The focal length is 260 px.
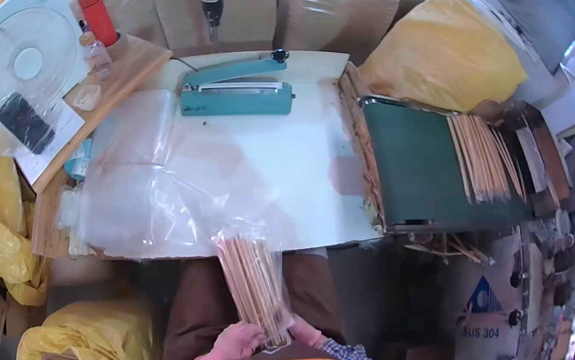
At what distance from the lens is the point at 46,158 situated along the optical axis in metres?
0.419

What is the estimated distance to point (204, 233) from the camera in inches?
21.43

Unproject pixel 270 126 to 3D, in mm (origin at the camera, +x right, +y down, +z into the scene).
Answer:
(-46, -149, 717)

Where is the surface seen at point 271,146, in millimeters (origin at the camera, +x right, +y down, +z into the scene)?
(-41, -90, 690)

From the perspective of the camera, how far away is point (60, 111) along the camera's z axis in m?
0.464

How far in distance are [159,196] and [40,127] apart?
0.349 metres

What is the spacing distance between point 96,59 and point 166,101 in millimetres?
247

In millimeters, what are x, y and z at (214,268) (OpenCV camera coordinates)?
(-151, 189, 515)

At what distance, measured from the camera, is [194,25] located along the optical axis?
2.976ft

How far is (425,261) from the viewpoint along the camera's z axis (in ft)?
3.762

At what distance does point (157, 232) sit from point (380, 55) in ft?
2.882

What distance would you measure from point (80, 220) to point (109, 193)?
11.4 cm

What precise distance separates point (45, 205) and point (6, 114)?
0.244 metres

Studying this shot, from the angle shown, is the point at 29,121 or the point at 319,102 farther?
the point at 319,102

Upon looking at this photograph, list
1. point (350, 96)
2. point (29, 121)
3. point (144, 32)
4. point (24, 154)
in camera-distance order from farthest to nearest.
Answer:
point (144, 32) > point (350, 96) > point (24, 154) > point (29, 121)

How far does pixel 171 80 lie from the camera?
67.1 cm

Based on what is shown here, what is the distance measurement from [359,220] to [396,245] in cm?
59.0

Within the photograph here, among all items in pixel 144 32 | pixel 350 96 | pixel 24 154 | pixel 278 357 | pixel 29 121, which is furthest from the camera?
pixel 144 32

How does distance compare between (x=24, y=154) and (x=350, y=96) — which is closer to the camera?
(x=24, y=154)

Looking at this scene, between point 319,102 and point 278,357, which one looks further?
point 319,102

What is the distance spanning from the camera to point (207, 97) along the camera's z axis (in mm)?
654

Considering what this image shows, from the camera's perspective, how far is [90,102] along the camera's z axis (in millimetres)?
477

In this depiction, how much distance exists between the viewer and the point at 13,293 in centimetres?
43.1
